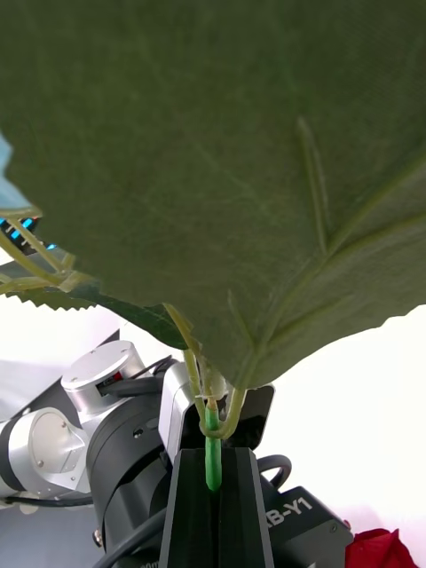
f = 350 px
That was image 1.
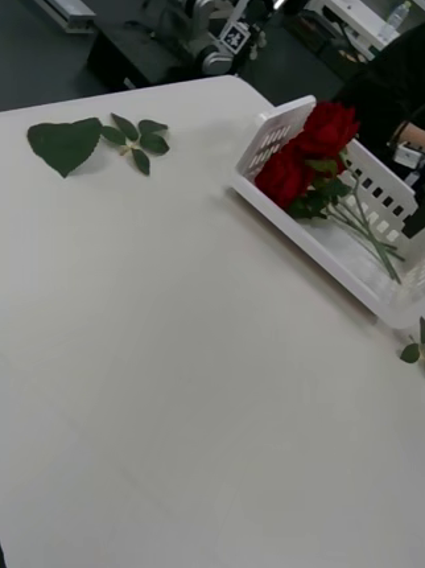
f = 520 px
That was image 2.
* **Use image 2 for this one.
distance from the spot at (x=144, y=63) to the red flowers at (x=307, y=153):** 67.2 inches
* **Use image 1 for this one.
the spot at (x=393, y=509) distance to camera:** 12.1 inches
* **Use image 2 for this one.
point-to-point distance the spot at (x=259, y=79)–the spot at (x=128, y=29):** 50.8 inches
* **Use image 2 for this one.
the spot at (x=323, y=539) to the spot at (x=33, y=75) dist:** 83.7 inches
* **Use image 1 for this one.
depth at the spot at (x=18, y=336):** 98.3 inches
